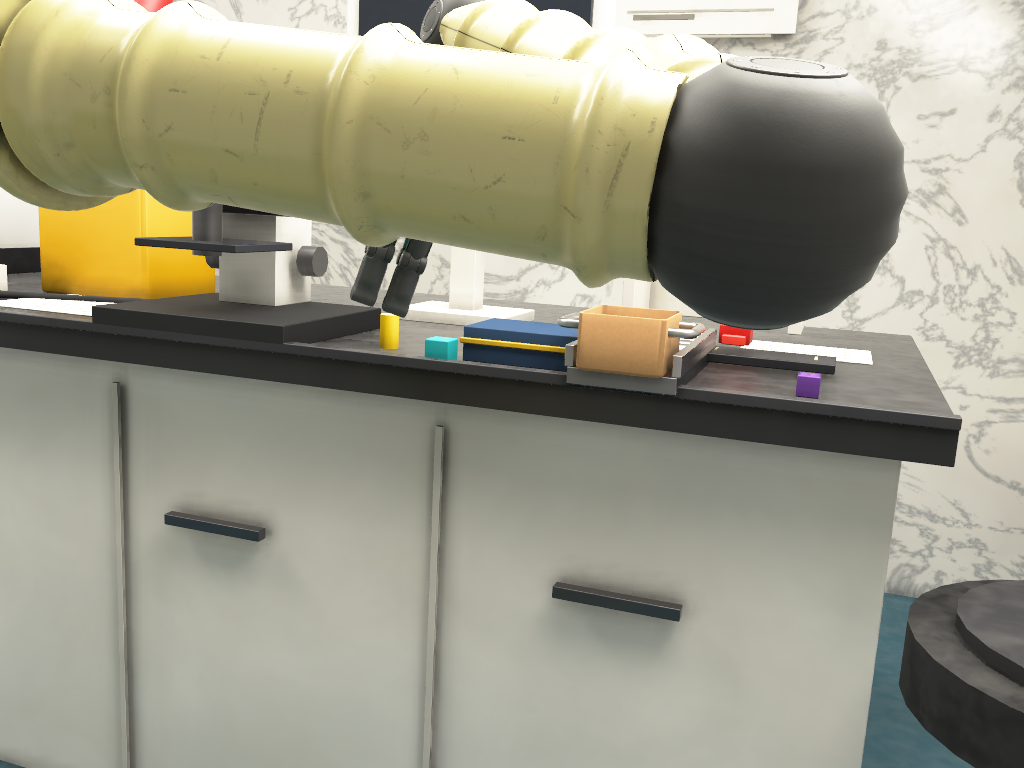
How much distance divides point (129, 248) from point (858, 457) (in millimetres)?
1355

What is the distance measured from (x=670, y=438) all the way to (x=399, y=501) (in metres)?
0.424

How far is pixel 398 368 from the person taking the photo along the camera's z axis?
1.296 m

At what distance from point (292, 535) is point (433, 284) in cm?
178.8

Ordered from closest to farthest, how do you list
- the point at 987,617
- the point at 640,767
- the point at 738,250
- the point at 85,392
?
the point at 738,250 < the point at 987,617 < the point at 640,767 < the point at 85,392

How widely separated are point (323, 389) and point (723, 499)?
2.007 ft

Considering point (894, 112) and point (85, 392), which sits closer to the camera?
point (85, 392)

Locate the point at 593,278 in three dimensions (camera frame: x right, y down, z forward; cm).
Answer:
(3.6, -4.7, 42.1)

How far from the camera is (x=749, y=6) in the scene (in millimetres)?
2669

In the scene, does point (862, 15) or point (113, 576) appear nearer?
point (113, 576)

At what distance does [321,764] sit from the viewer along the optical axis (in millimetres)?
1548

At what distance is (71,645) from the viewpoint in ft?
5.551

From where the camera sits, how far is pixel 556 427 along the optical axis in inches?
51.89

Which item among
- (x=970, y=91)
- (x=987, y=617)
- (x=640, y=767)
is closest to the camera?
(x=987, y=617)

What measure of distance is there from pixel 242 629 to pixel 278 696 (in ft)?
0.410

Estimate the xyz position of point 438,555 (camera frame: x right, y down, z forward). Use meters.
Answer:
(-0.109, 0.254, 1.403)

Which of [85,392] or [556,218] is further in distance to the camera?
[85,392]

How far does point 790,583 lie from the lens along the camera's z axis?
124.3cm

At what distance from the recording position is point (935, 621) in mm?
1096

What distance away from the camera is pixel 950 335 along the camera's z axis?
267.9cm

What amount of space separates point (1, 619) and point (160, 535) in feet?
1.391

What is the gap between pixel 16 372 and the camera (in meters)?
1.633

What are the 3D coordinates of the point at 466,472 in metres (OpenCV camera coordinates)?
(-0.066, 0.129, 1.376)
